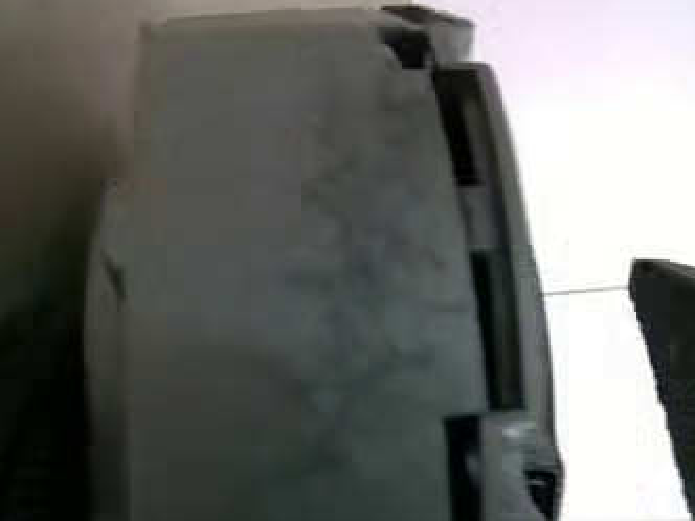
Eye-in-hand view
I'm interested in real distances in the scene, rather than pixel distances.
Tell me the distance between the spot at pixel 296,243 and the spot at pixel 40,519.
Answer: Around 3.2 cm.
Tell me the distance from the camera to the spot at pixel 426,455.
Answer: Around 6.6 cm.
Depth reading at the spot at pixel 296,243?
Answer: Around 6.9 cm.
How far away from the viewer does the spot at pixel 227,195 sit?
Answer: Around 7.1 cm.
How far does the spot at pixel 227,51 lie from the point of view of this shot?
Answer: Around 8.0 cm.
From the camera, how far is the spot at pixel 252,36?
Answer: Around 8.1 cm.
